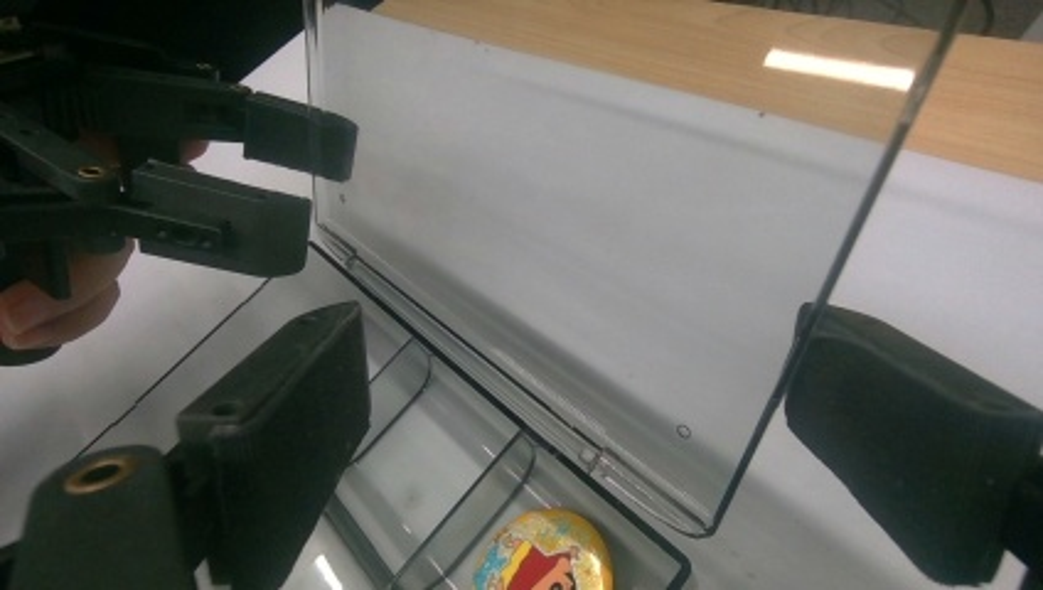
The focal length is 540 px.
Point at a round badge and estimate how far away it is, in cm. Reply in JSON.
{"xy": [549, 551], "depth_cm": 15.3}
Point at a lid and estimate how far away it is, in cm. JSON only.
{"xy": [598, 207], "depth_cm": 23.8}
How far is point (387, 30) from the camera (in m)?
0.407
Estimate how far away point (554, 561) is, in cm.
15.1
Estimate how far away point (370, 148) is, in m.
0.324
